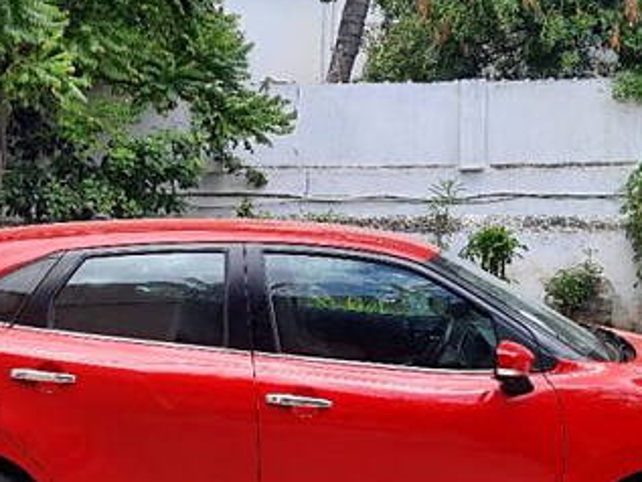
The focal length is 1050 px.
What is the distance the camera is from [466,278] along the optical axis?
4235 millimetres

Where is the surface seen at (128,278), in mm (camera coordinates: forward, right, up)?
(4188, -770, -151)

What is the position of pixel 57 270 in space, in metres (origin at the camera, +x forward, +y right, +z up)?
(4.20, -1.06, -0.12)

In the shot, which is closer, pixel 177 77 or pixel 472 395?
pixel 472 395

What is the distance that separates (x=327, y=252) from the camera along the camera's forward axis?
4194 millimetres

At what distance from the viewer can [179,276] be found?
4.18 meters

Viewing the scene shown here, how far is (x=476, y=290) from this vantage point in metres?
4.17

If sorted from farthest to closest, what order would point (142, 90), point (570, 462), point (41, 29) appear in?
point (142, 90) → point (41, 29) → point (570, 462)

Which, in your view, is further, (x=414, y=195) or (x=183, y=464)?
(x=414, y=195)

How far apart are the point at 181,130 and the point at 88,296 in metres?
5.64

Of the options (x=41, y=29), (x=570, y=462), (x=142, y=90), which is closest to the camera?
(x=570, y=462)

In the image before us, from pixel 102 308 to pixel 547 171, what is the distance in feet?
22.5

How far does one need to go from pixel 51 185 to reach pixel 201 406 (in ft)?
17.5

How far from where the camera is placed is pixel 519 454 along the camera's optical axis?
3895 millimetres

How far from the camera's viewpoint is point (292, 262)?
419 centimetres

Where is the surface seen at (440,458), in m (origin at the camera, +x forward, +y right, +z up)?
(3.90, 0.45, -0.82)

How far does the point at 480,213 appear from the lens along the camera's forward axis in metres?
10.3

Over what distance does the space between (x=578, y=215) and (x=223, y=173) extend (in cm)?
346

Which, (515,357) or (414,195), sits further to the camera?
(414,195)

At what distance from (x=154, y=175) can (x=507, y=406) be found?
578cm

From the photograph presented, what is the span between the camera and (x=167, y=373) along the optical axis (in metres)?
3.97

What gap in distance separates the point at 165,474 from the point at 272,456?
423 mm

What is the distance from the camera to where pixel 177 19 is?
28.9ft
